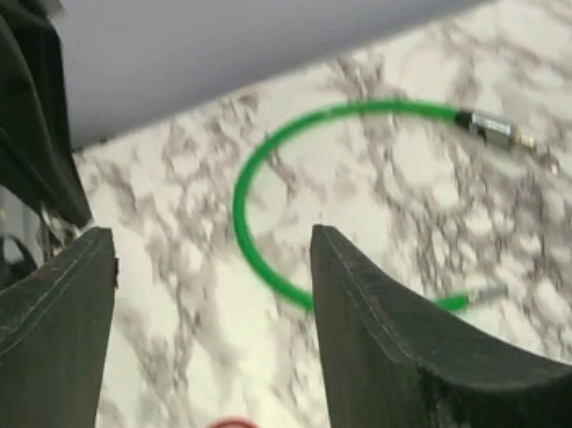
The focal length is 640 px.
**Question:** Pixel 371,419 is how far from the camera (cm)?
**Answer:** 8.5

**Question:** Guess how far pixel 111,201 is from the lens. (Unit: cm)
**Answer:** 67.8

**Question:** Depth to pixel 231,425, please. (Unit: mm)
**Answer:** 495

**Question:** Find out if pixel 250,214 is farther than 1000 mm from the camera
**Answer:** No.

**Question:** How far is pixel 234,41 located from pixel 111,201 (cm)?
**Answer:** 24.7

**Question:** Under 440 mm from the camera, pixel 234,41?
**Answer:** No.

